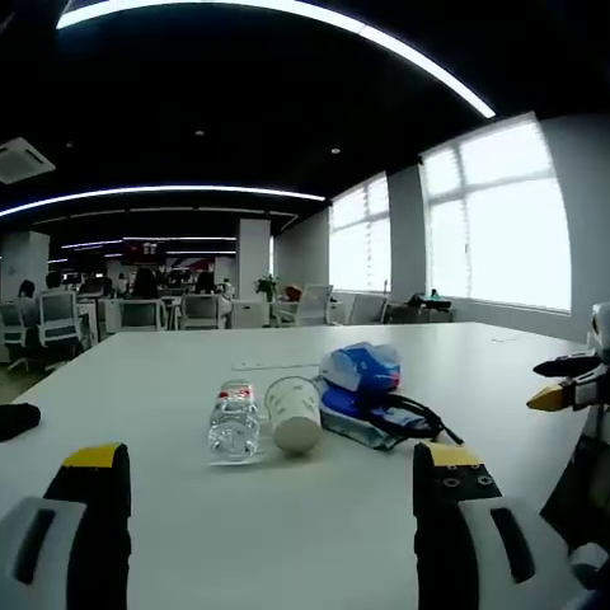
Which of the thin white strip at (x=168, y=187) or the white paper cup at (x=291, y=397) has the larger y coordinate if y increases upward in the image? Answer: The thin white strip
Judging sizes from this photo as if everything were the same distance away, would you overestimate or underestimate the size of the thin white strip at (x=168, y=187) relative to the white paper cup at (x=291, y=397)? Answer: Underestimate
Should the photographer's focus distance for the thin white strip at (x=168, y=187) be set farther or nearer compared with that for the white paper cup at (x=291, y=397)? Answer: Farther
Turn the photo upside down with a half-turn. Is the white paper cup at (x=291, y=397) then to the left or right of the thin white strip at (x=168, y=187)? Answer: Left
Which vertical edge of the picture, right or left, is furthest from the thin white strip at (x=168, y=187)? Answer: Right
